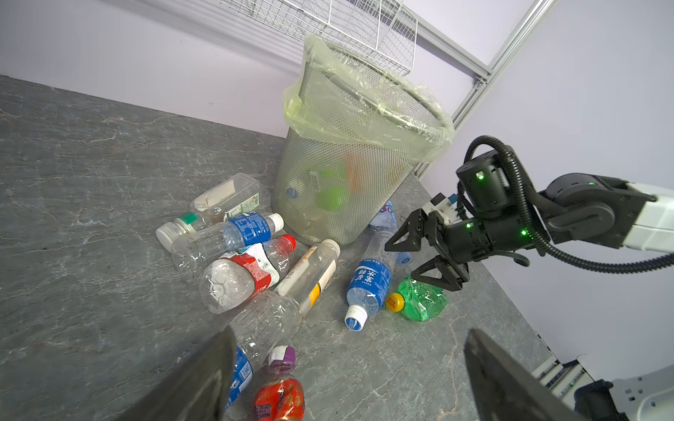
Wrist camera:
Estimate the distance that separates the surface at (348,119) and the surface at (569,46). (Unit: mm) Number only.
783
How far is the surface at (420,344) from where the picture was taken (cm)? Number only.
44.1
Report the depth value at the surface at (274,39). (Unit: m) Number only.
0.556
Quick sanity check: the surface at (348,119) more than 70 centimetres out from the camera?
No.
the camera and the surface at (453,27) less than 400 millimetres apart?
No.
